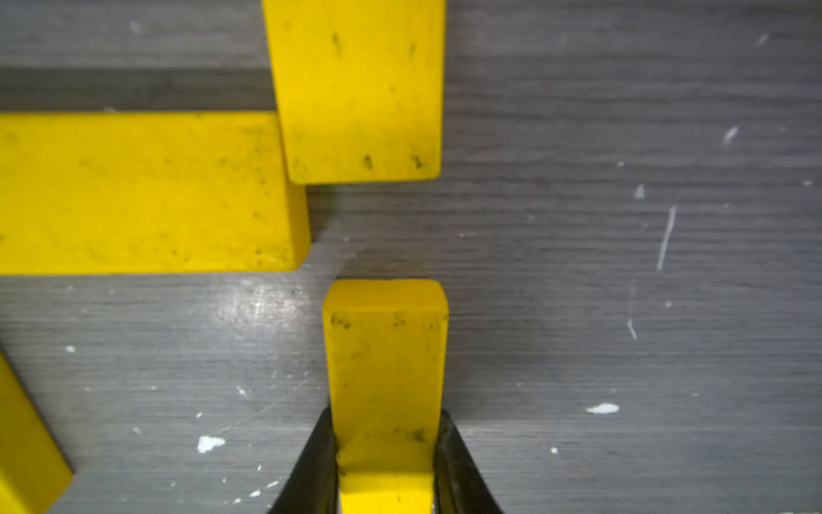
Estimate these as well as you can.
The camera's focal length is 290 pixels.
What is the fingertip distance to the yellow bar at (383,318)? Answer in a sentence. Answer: The distance from the fingertips to the yellow bar at (383,318) is 1.9 inches.
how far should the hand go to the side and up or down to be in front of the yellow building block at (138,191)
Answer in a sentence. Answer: In the wrist camera view, aligning the jaws with the yellow building block at (138,191) takes a move of 2.0 inches left and 2.9 inches up.
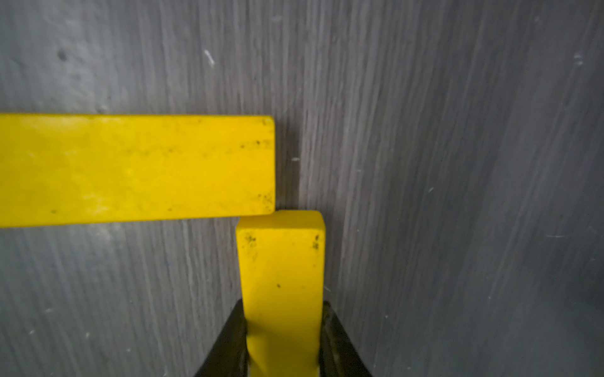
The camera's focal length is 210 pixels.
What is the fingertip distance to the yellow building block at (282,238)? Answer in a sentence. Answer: The distance from the fingertips to the yellow building block at (282,238) is 1.8 inches.
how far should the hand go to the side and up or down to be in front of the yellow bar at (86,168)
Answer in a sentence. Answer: In the wrist camera view, aligning the jaws with the yellow bar at (86,168) takes a move of 2.2 inches left and 2.6 inches up.
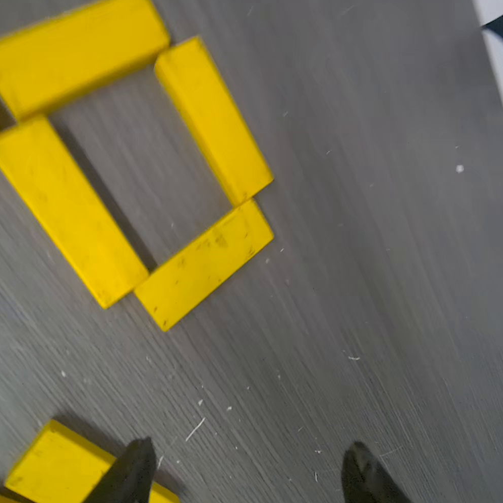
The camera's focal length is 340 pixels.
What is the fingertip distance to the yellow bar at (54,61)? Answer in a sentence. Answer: The distance from the fingertips to the yellow bar at (54,61) is 7.6 inches.
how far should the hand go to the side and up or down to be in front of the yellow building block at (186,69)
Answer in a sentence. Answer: In the wrist camera view, aligning the jaws with the yellow building block at (186,69) takes a move of 1.8 inches left and 3.6 inches up.
